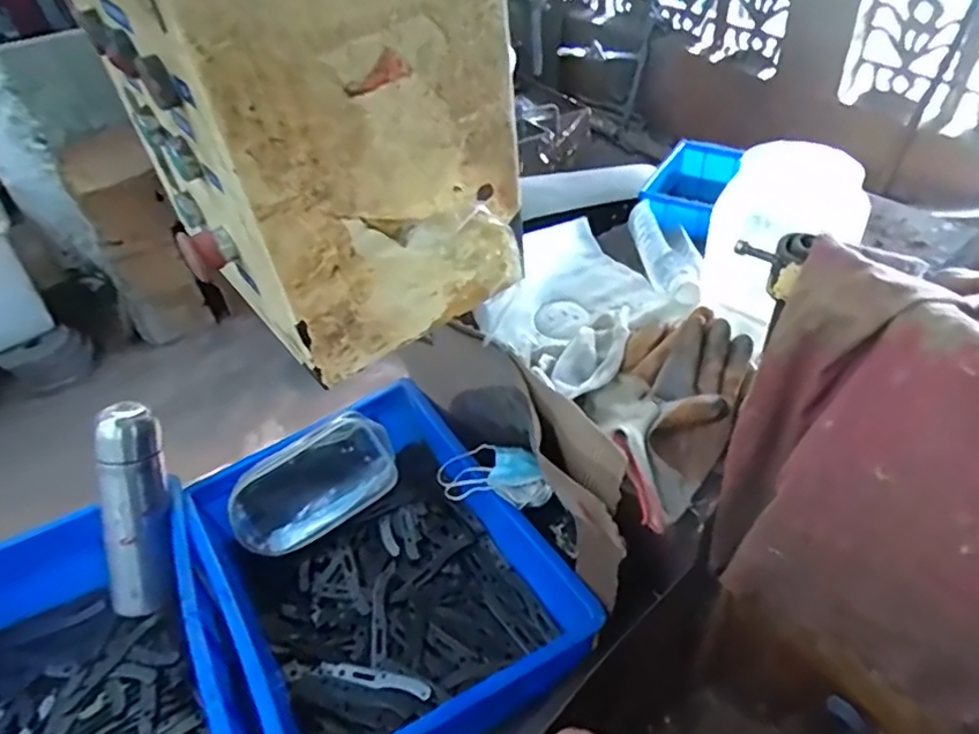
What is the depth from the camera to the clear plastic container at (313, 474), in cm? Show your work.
Edges: (234, 537), (389, 438)
Real size across the view ≈ 22.7 cm
Apparent size = √((389 − 234)² + (537 − 438)²) = 184 px
Focal length ≈ 650 px
Depth = focal length × real size ÷ apparent size = 650 × 22.7 ÷ 184 = 80.2 cm
